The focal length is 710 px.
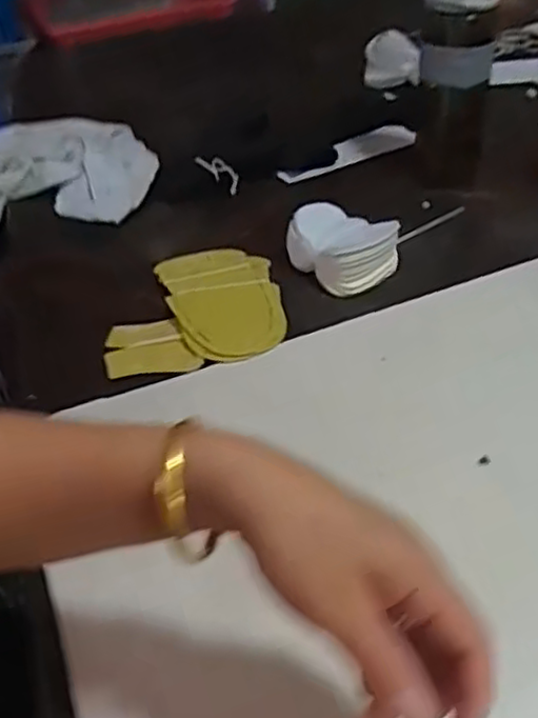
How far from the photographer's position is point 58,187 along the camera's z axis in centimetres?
90.4

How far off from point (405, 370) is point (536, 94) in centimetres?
69.2

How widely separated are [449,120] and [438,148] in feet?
0.147

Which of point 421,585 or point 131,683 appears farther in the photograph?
point 131,683

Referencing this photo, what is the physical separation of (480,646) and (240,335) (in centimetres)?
39.4

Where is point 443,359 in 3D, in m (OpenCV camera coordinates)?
(0.145, 0.001, 0.586)

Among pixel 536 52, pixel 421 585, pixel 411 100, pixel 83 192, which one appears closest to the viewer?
pixel 421 585

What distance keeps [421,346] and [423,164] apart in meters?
0.374

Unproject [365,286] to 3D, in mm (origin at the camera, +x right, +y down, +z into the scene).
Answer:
(94, -69, 691)

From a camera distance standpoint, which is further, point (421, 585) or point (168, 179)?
point (168, 179)

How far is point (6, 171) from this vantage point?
0.930 meters

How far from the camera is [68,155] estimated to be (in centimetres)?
93.1

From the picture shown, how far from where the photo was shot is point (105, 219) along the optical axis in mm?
847

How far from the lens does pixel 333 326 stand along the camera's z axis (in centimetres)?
64.4

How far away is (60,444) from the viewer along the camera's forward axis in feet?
1.030

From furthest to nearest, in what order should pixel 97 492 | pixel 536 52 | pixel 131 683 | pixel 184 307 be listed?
1. pixel 536 52
2. pixel 184 307
3. pixel 131 683
4. pixel 97 492

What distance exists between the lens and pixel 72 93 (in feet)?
5.374

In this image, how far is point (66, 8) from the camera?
7.763 feet

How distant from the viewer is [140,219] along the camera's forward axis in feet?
2.767

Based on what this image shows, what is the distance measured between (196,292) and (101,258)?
0.147m

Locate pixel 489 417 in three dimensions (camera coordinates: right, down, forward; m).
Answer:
(0.167, 0.044, 0.528)

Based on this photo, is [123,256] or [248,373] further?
[123,256]
